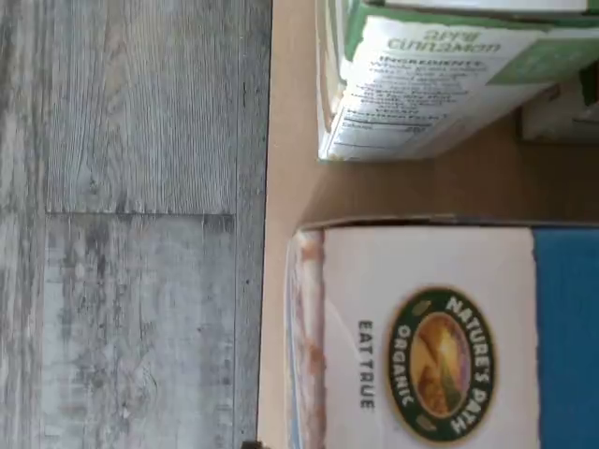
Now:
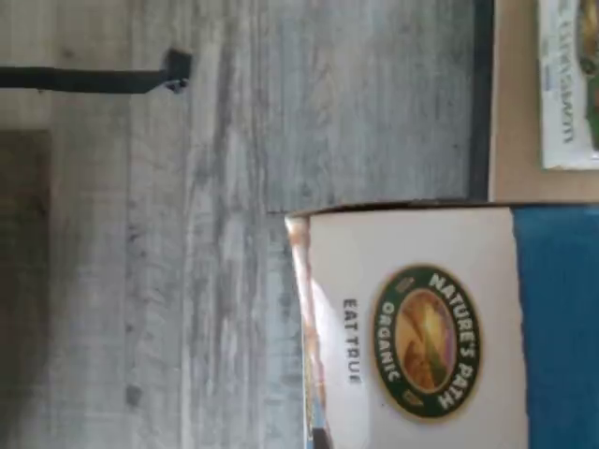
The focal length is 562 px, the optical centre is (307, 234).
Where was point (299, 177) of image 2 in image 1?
[86, 171]
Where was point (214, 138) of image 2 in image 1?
out of view
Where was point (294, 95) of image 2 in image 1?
[82, 77]
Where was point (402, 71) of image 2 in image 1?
[206, 52]
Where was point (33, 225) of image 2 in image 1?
out of view
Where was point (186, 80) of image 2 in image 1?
out of view
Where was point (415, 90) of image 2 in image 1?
[220, 74]
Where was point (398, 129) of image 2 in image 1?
[201, 118]
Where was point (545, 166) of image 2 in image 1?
[320, 156]
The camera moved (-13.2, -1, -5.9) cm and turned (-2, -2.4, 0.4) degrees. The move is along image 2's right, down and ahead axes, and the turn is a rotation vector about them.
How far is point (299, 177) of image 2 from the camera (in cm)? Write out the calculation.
Same point in image 1: (86, 171)
Lens distortion: small
Corrected for the turn = (86, 171) rotated by (2, 2.4, -0.4) degrees = (111, 154)
Disparity in x = 111 - 299 = -188 px
Pixels from centre = 111 - 307 = -196 px
Depth = (focal length * move right - pixels from centre * move ahead) / disparity = (562 * (-13.2) - (-196) * (-5.9)) / (-188) = (-7418.4 - 1156.4) / (-188) = -8574.8 / (-188) = 45.6 cm
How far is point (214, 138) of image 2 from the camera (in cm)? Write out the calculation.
Same point in image 1: out of view, so can't triangulate
Depth by eye ~ 46.6 cm
